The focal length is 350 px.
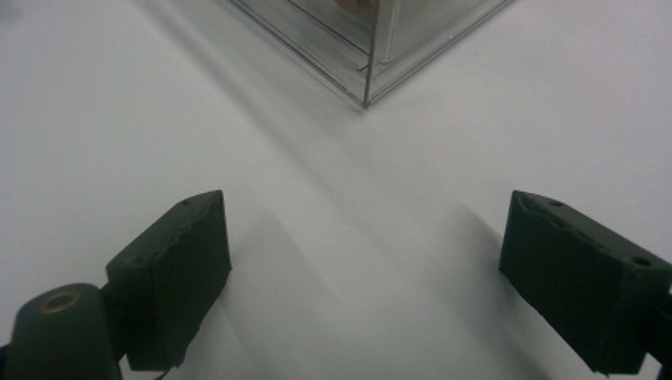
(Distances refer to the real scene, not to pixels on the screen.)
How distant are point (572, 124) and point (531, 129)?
0.02 m

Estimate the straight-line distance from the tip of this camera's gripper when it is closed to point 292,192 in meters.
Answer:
0.02

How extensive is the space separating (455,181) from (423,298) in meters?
0.04

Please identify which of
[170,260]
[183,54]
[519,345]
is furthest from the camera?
[183,54]

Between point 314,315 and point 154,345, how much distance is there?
43 millimetres

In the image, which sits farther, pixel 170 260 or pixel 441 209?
pixel 441 209

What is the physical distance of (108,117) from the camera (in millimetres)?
128

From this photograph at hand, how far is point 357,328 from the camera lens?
93 millimetres

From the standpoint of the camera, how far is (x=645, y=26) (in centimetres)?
15.2

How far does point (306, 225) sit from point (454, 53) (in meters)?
0.10

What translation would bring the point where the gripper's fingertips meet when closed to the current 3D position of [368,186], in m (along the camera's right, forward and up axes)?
(0.002, 0.001, 0.008)

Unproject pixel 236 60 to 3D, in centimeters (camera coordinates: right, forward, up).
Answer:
(-4.1, 14.2, 5.3)

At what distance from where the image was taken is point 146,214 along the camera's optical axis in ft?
0.36

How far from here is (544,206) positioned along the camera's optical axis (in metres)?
0.08

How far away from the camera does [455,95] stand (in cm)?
13.3

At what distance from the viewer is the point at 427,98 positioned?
132mm

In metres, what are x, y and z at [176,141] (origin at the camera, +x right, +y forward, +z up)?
(-0.057, 0.122, 0.017)

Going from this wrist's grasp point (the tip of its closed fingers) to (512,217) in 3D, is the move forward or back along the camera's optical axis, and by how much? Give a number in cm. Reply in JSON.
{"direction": "back", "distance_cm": 3.0}

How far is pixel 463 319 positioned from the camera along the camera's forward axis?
0.308 ft

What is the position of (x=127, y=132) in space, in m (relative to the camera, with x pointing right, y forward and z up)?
(-0.076, 0.125, 0.021)

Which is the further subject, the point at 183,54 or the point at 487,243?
the point at 183,54

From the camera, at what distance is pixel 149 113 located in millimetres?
129

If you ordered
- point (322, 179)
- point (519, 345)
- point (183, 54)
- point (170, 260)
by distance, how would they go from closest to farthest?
point (170, 260) < point (519, 345) < point (322, 179) < point (183, 54)

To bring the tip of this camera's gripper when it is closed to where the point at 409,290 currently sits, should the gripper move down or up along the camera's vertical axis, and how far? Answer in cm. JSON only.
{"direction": "down", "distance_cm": 2.2}

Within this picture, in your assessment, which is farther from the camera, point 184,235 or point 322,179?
point 322,179

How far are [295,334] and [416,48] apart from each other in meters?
0.11
